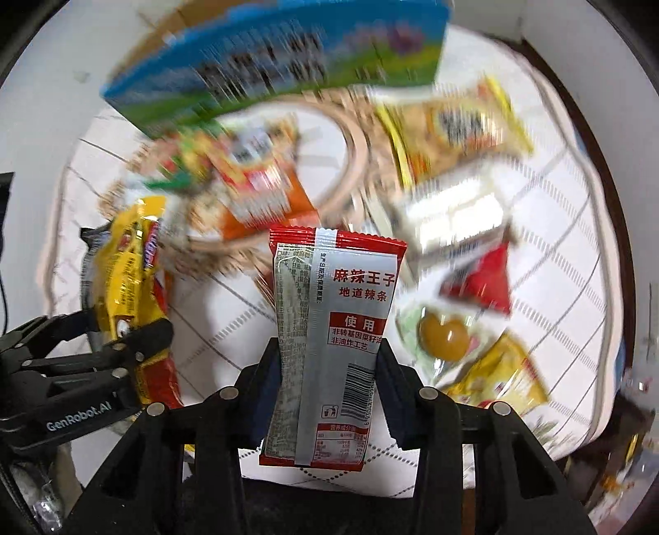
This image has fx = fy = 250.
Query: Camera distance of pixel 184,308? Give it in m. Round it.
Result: 0.23 m.
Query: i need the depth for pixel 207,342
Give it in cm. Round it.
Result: Roughly 23 cm from the viewpoint.
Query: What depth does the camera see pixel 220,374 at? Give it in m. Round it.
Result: 0.22 m.
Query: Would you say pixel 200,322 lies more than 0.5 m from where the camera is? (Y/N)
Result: N
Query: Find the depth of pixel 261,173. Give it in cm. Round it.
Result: I'd say 22 cm.
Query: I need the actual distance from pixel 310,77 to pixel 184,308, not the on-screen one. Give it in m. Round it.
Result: approx 0.26 m
